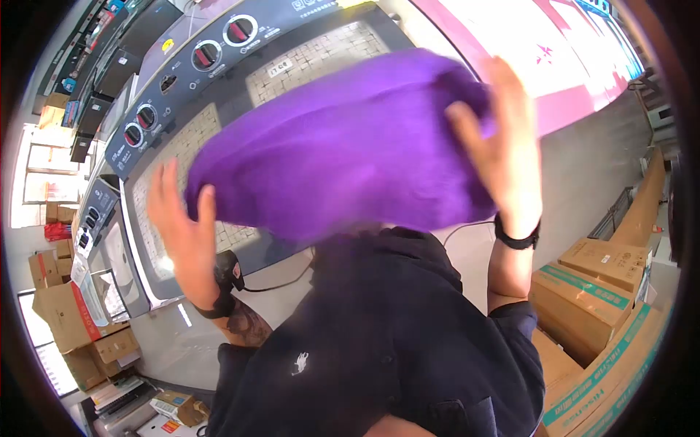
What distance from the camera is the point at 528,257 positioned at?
9.31 inches

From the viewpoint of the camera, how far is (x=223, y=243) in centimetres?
38.9

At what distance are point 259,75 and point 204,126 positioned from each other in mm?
160

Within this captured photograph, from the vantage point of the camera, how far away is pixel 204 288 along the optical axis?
22.2 cm

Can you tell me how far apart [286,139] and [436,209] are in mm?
215

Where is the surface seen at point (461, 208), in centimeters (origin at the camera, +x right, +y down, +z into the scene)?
(17.1, -0.8, 29.1)

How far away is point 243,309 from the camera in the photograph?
296 millimetres

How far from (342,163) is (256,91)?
0.891ft

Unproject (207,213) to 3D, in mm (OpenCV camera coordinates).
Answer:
(-162, -1, 232)

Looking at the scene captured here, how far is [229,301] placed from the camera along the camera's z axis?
26.9cm

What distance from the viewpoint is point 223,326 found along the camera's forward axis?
0.261m

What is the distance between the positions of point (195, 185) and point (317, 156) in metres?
0.169

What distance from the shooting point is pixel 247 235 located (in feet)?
1.246

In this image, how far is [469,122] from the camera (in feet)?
0.591

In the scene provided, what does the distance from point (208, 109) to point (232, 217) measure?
11.08 inches

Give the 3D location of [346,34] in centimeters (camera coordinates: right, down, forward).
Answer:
(0.6, -35.0, 33.3)

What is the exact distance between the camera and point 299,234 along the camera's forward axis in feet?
1.031

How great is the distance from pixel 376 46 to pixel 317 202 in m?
0.315
